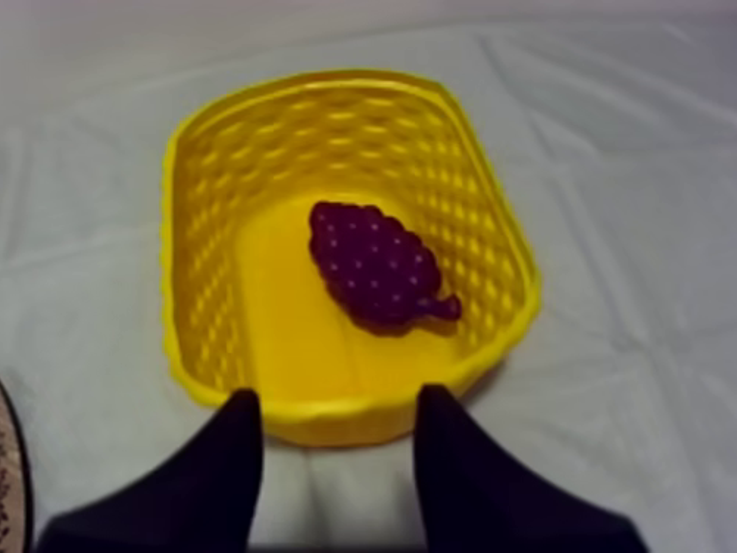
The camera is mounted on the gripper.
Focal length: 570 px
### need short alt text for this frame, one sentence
A toy bunch of purple grapes lies in a yellow plastic basket on a pale cloth, with dark gripper fingers in front.

### Assess if the spot at pixel [324, 224] is at a larger distance from the camera than the spot at pixel [536, 113]. Write 1 for yes and 0 for no.
0

### For this image, determine the depth of the yellow basket @ [203, 221].
approx. 0.353 metres

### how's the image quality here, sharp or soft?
Soft and a bit blurry

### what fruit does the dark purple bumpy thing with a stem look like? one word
Grapes

### the spot at pixel [169, 337] or the spot at pixel [465, 144] nearer to camera
the spot at pixel [169, 337]

